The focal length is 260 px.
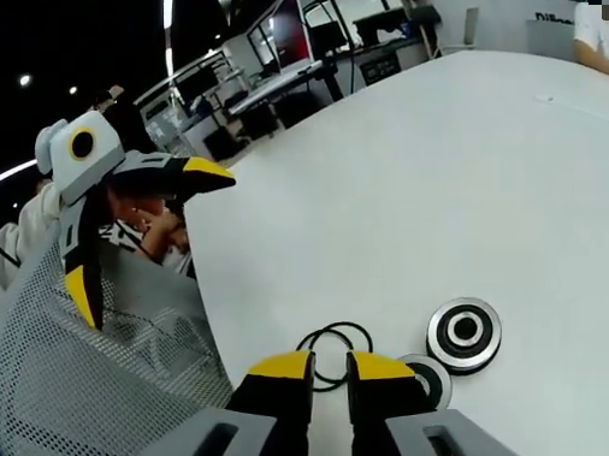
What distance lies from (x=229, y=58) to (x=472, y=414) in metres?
4.235

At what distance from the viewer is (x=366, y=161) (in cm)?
30.0

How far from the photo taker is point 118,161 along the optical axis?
7.51 inches

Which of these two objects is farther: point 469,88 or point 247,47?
point 247,47

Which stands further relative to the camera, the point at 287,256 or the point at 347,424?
the point at 287,256

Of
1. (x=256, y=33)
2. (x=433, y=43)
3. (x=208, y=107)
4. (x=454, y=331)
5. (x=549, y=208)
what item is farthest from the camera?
(x=256, y=33)

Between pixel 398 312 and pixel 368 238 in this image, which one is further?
pixel 368 238

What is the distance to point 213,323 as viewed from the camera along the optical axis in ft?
0.703

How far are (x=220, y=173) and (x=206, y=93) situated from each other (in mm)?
2775

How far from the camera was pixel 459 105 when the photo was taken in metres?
0.322

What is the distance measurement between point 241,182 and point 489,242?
0.376 meters

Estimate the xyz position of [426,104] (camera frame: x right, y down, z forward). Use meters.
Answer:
(0.207, -0.216, 0.367)

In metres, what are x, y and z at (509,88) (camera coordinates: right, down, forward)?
(0.376, -0.266, 0.306)

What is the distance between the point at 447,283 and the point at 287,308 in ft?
0.395

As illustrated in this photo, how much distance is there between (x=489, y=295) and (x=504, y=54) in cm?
90.1

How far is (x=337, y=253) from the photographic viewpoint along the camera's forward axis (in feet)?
0.698

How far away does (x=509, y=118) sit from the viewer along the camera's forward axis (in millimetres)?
243

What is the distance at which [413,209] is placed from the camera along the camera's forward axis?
210mm

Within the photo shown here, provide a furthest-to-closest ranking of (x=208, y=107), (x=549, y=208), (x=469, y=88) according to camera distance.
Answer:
(x=208, y=107) → (x=469, y=88) → (x=549, y=208)

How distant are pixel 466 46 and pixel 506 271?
2.083 meters

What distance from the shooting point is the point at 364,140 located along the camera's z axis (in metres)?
0.348

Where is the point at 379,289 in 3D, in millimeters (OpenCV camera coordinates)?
(52, 44, 171)

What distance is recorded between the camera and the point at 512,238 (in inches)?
5.61
